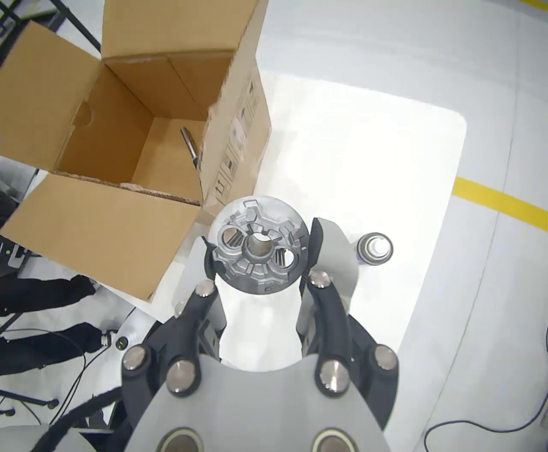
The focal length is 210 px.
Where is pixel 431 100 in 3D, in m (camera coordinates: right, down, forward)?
(0.890, -0.713, 1.034)

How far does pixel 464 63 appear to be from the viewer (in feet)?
3.40

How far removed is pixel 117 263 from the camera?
23.2cm

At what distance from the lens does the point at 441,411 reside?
75.3 centimetres

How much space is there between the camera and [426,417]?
76.0cm

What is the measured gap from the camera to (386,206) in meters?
0.37

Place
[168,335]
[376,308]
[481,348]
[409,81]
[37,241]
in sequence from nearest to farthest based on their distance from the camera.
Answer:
[168,335], [37,241], [376,308], [481,348], [409,81]

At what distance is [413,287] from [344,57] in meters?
1.45

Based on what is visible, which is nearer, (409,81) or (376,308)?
(376,308)

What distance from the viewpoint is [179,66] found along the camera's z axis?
0.32 metres

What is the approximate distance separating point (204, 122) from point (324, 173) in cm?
29.8

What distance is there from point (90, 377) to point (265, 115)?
154.5 cm

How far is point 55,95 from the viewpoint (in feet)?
1.06

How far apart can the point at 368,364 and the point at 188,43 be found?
42.9 cm

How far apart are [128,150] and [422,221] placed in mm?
621

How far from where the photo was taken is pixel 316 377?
6.1 centimetres

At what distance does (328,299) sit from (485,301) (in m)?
1.19

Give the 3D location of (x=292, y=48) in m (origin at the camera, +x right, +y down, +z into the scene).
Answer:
(0.162, -1.191, 1.263)

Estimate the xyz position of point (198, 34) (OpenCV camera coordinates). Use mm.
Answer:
(-102, -295, 285)

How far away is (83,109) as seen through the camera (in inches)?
13.93

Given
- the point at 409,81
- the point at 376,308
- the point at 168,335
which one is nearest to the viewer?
the point at 168,335

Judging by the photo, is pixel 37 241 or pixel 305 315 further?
pixel 37 241

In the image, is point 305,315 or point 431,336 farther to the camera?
point 431,336
